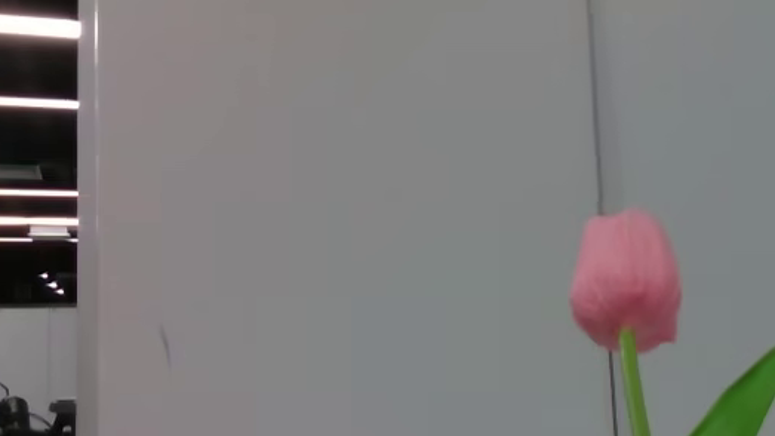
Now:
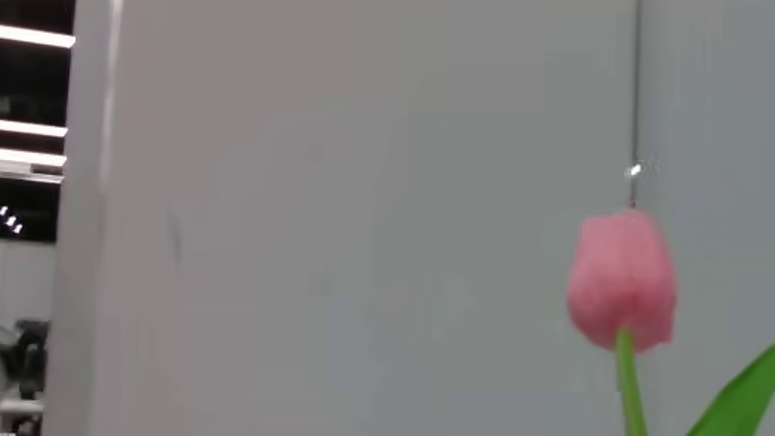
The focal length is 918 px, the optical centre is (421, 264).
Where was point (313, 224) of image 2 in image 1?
[296, 305]
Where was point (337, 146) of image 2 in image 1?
[311, 228]
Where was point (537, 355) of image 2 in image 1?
[526, 402]
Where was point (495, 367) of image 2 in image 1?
[486, 418]
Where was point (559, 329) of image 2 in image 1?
[545, 375]
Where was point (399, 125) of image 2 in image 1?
[369, 200]
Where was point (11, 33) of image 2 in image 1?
[34, 102]
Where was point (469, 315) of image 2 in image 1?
[455, 372]
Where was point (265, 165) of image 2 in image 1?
[246, 255]
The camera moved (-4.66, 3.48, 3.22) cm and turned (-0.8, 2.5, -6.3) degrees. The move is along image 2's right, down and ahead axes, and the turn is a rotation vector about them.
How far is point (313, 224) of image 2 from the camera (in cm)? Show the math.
Same point in image 1: (296, 305)
Lens distortion: small
With the camera's turn undone = (296, 305) rotated by (0.8, -2.5, 6.3) degrees = (252, 276)
Shift in x = 252 - 313 = -61 px
Pixels from centre = 252 - 421 = -169 px
Depth = (focal length · move right - pixels from centre · move ahead) / shift = (918 · (-4.66) - (-169) · 3.22) / (-61) = (-4277.88 - (-544.18)) / (-61) = -3733.7 / (-61) = 61.2 cm
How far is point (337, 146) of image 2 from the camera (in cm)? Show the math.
Same point in image 1: (311, 228)
Lens distortion: small
With the camera's turn undone = (311, 228) rotated by (0.8, -2.5, 6.3) degrees = (275, 201)
Shift in x = 275 - 337 = -62 px
Pixels from centre = 275 - 421 = -146 px
Depth = (focal length · move right - pixels from centre · move ahead) / shift = (918 · (-4.66) - (-146) · 3.22) / (-62) = (-4277.88 - (-470.12)) / (-62) = -3807.76 / (-62) = 61.4 cm
